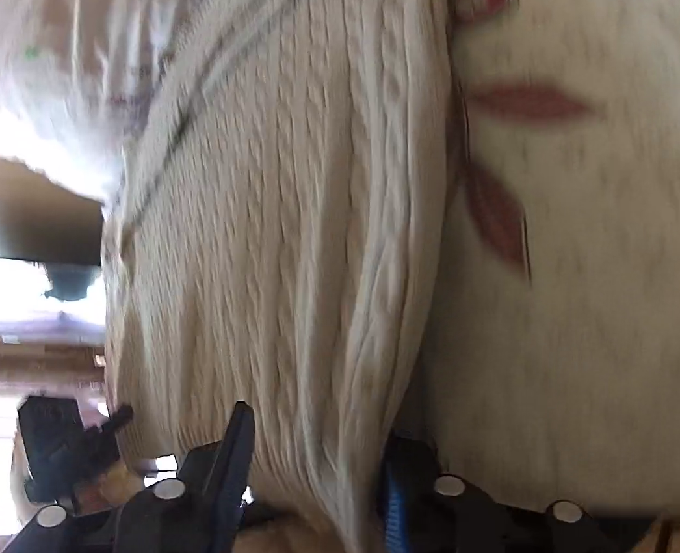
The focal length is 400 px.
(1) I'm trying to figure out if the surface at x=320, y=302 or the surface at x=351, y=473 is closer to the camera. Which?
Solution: The surface at x=351, y=473
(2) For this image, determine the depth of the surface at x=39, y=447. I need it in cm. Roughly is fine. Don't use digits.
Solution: Thirty-one centimetres
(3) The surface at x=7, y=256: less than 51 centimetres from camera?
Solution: No
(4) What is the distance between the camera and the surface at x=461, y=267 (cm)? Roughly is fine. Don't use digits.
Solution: Eleven centimetres
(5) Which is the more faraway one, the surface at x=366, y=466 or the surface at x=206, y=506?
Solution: The surface at x=366, y=466
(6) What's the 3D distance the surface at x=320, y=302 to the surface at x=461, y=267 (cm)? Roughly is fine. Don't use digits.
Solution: Five centimetres
